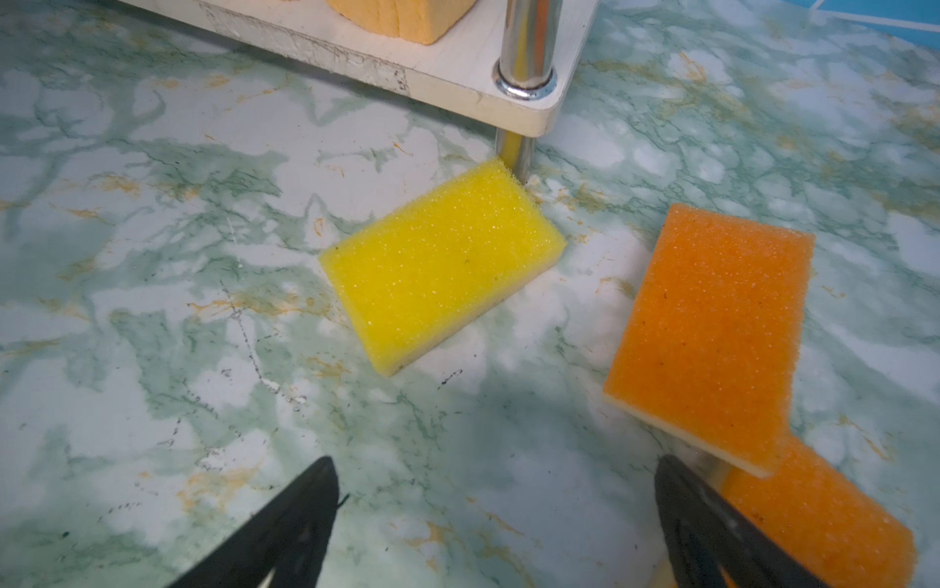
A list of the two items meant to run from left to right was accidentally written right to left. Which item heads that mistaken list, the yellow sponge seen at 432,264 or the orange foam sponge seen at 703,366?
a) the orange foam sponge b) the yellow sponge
a) the orange foam sponge

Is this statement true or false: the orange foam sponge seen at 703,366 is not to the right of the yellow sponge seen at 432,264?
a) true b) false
b) false

